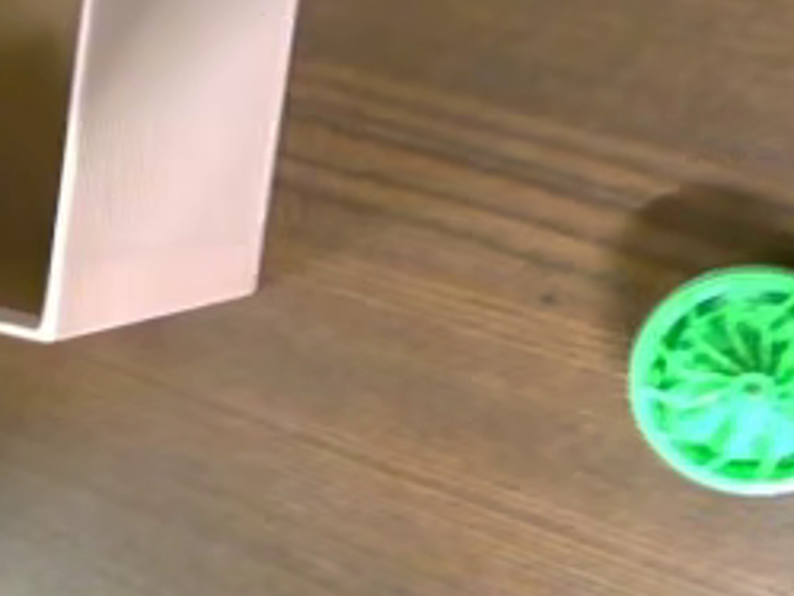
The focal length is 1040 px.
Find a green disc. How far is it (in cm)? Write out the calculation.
Location: (757, 355)
Edges: (757, 269), (757, 495)
Apparent span = 495 - 269 = 226 px
Real span ≈ 5.2 cm
Depth = focal length · real span / apparent span = 1040 · 5.2 / 226 = 23.9 cm
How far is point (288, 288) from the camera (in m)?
0.303
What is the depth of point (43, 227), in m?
0.333
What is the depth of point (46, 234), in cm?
33.3
